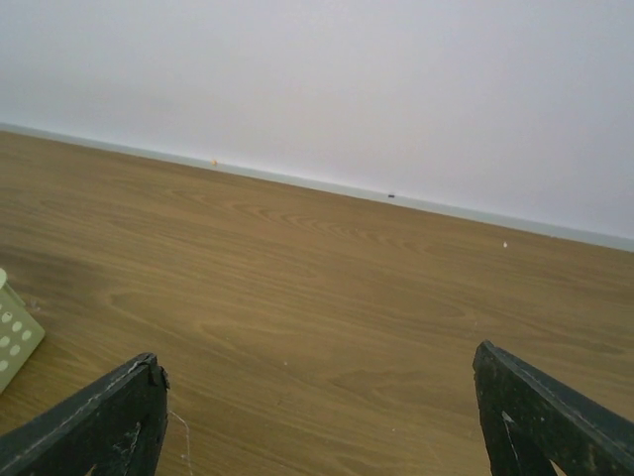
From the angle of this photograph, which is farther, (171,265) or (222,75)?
(222,75)

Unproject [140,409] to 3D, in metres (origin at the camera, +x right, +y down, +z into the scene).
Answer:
(-0.038, 0.036, 0.082)

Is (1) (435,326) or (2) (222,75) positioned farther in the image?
(2) (222,75)

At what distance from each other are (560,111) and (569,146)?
0.138 ft

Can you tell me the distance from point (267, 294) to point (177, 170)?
26.5cm

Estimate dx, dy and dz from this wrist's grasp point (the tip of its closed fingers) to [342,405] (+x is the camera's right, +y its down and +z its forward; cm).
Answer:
(1.9, 10.5, 22.6)

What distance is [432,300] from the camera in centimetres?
38.9

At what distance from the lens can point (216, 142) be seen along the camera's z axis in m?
0.562

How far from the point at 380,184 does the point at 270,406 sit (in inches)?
12.37

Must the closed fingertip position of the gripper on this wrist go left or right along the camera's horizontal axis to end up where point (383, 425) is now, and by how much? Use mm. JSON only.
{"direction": "right", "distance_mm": 52}

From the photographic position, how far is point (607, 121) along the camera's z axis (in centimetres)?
37.3

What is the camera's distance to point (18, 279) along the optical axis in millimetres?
427

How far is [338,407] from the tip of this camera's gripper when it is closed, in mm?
249

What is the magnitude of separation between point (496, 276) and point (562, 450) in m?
0.375

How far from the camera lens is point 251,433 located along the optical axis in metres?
0.309

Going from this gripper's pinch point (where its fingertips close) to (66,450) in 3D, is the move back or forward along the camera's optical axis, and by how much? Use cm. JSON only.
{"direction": "back", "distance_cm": 3.6}

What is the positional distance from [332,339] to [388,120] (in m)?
0.256

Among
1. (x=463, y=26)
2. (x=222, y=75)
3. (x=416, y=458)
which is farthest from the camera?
(x=222, y=75)

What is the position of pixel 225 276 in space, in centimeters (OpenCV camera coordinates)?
(-10.1, 4.0, 42.0)

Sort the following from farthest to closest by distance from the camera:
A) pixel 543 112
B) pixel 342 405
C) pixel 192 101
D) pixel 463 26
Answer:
pixel 192 101, pixel 543 112, pixel 463 26, pixel 342 405

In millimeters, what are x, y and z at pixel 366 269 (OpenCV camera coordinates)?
(51, 32, 420)

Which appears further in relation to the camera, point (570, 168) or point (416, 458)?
point (570, 168)

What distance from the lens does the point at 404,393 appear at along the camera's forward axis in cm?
32.7

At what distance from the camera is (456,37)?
36.3cm

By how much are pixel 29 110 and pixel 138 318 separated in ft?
1.647

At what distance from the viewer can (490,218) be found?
47.9 centimetres

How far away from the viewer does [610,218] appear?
443mm
